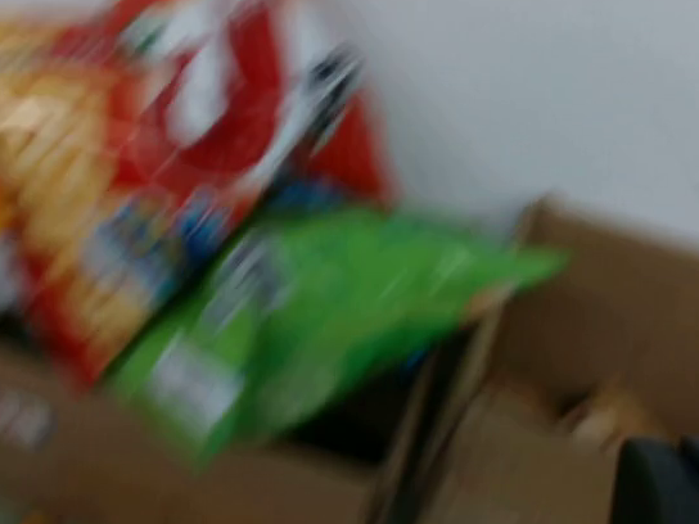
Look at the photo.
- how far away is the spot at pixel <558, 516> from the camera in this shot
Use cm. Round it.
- approximately 32 centimeters
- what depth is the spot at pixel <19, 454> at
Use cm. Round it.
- approximately 38 centimeters
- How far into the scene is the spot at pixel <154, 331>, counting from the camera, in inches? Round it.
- approximately 11 inches
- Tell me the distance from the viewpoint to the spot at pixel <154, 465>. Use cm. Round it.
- approximately 35 centimeters
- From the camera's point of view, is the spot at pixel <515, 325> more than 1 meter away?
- no
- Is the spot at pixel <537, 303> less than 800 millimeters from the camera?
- yes
